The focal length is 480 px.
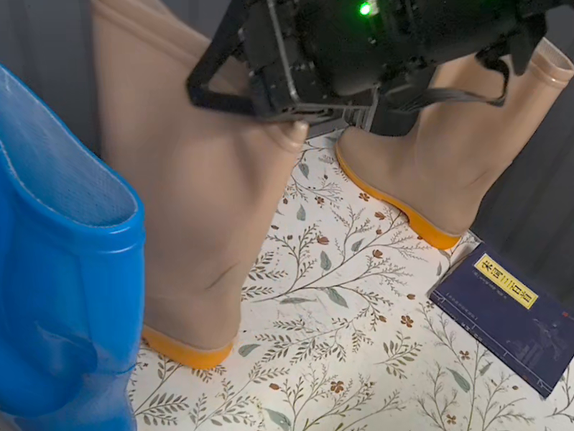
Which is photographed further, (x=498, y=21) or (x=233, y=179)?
(x=233, y=179)

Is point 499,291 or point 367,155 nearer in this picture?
point 499,291

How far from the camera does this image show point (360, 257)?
620 millimetres

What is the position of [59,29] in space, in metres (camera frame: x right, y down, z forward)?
(-0.203, -0.157, 0.537)

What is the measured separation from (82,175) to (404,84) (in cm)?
16.2

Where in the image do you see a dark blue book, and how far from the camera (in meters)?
(511, 316), 0.567 meters

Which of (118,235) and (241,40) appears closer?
(118,235)

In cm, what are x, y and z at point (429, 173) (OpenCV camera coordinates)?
(19.1, -5.1, 62.8)

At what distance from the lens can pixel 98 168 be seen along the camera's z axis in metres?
0.244

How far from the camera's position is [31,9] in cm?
51.4

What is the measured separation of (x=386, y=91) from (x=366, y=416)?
31.5 cm

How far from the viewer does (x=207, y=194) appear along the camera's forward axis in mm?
366

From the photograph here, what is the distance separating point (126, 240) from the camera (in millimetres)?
229

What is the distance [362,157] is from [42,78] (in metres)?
0.382

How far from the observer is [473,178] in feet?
1.926

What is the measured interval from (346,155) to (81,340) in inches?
20.61

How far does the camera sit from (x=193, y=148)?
0.357 m

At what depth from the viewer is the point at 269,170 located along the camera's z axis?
342 mm
